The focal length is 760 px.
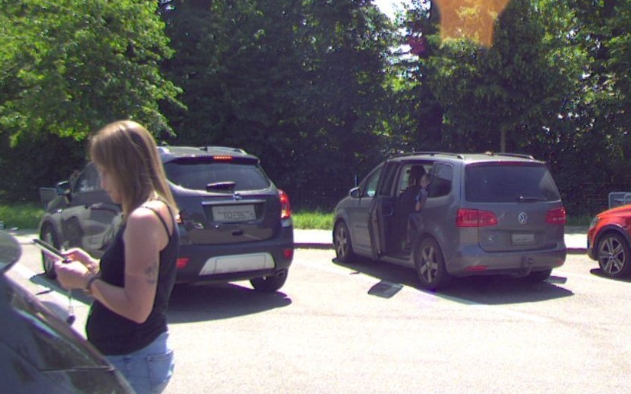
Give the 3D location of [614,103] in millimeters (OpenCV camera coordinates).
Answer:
(9510, -2844, 23169)

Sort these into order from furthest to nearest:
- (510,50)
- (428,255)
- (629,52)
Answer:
(629,52), (510,50), (428,255)

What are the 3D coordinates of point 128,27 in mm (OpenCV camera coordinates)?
(-4807, -4264, 20547)

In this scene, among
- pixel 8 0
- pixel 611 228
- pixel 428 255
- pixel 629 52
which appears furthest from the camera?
pixel 8 0

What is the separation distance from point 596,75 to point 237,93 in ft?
43.4

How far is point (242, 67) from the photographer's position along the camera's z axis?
2712 cm

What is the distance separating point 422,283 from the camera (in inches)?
369

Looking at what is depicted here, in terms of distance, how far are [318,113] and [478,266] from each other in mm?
19259

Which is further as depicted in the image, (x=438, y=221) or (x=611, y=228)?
(x=611, y=228)

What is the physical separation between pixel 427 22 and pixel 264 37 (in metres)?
7.69

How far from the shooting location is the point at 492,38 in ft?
56.5

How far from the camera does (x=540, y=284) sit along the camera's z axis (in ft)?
29.8

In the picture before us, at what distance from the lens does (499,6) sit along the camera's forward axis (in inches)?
720

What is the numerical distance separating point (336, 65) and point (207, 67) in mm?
4642

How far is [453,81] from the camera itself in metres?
18.2

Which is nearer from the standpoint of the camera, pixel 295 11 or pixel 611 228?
pixel 611 228

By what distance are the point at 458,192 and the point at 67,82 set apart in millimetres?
11818

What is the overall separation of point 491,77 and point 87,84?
31.8ft

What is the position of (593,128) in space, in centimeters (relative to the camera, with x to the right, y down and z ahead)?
(931, -219, 2443)

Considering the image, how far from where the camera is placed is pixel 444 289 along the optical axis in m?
8.97

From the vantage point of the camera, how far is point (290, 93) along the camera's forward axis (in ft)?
87.0

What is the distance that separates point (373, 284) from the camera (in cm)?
938

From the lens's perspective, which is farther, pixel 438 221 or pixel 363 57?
pixel 363 57
